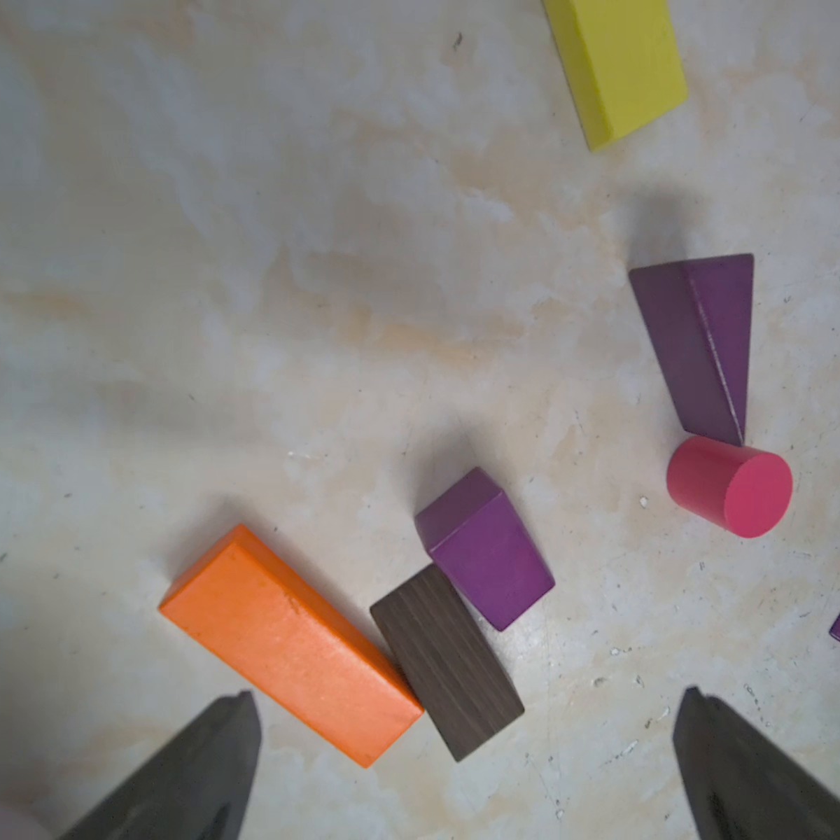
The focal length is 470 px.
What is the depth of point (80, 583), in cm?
14.1
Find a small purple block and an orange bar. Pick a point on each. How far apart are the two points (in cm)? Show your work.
Small purple block: at (472, 532), depth ≈ 14.7 cm
Orange bar: at (239, 599), depth ≈ 14.2 cm
Offset across the image ≈ 7.3 cm
Depth offset = 14.7 - 14.2 = 0.5 cm
Straight-line distance = √(offset across the image² + depth offset²) = √(7.3² + 0.5²) = 7.3 cm
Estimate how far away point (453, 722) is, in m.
0.167
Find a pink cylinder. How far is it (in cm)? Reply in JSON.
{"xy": [729, 482], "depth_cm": 16.2}
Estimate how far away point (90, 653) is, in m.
0.146
